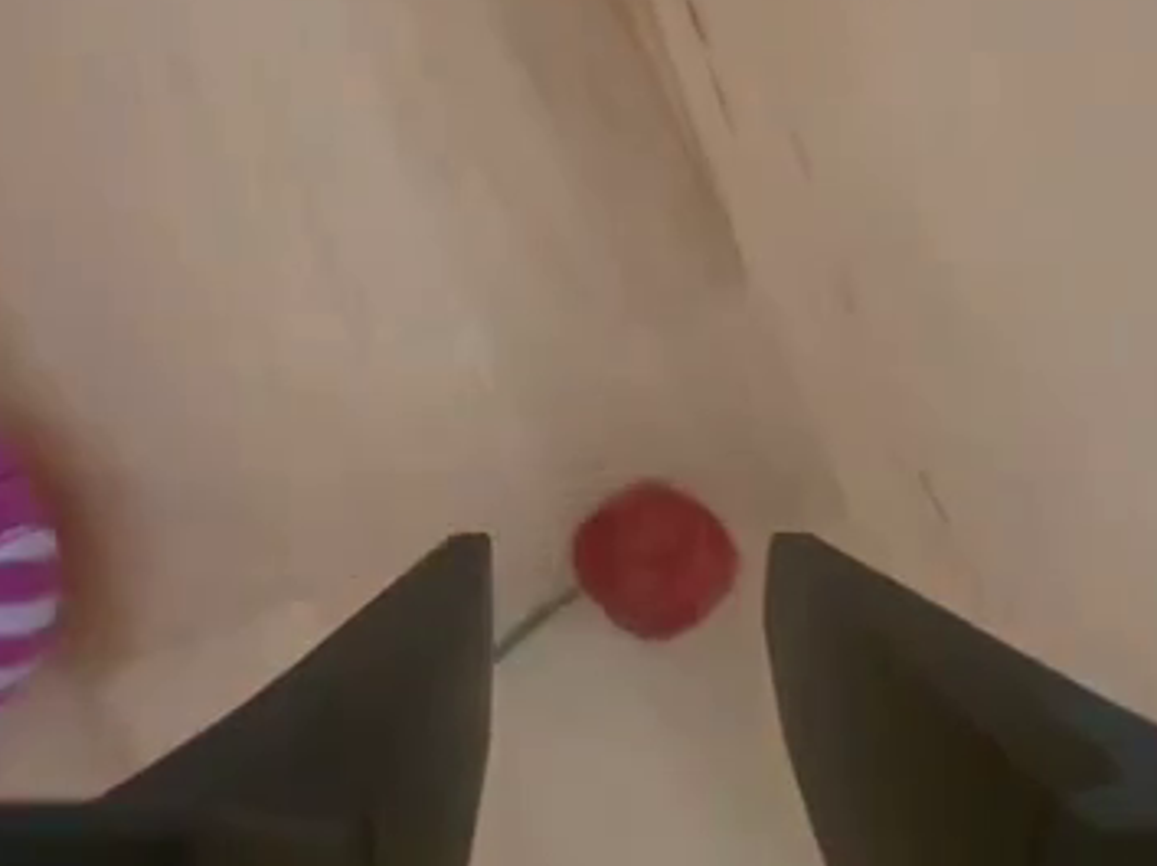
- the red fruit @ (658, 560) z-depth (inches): 6.7
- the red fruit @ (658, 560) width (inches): 1.0
